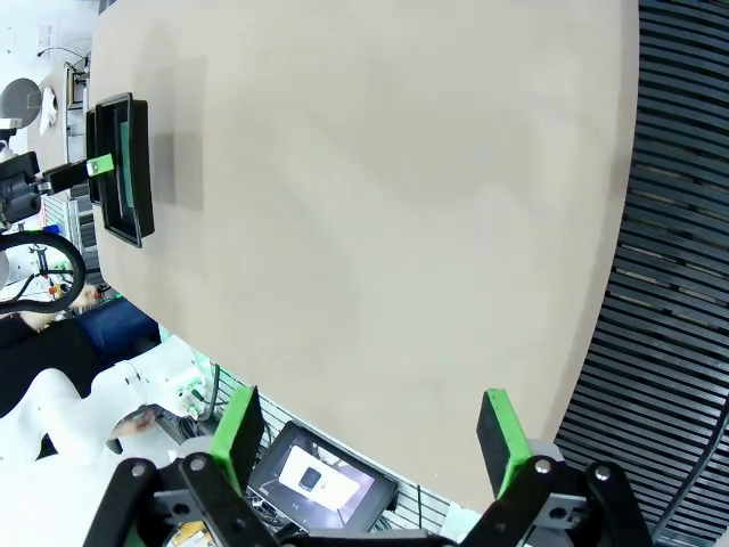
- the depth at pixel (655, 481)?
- 21.5 cm
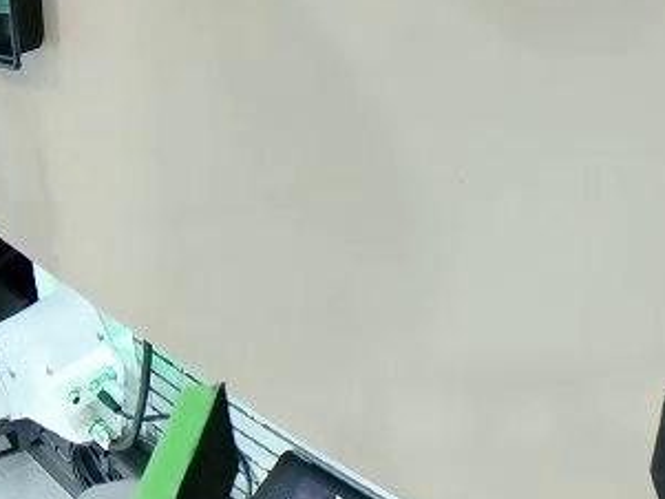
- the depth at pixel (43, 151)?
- 61.4 cm
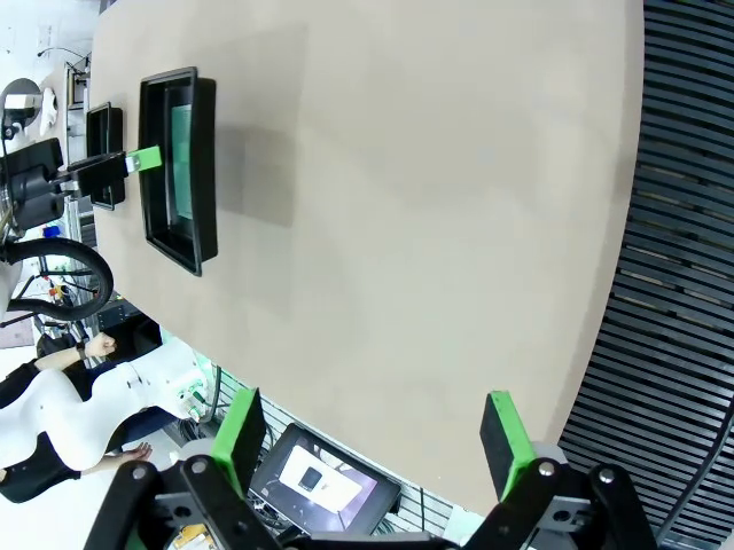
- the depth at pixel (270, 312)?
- 44.6 cm
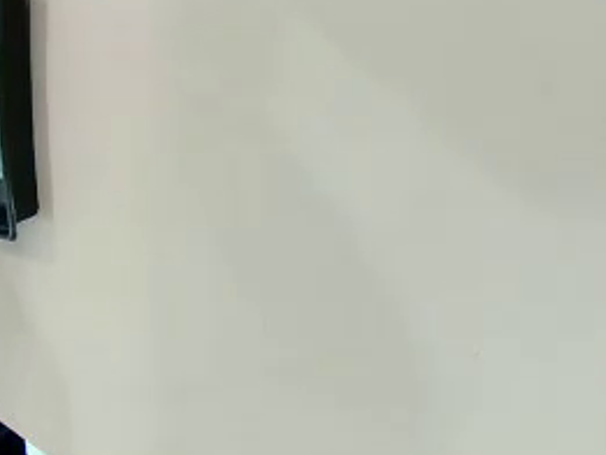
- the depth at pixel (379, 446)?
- 38.1 cm
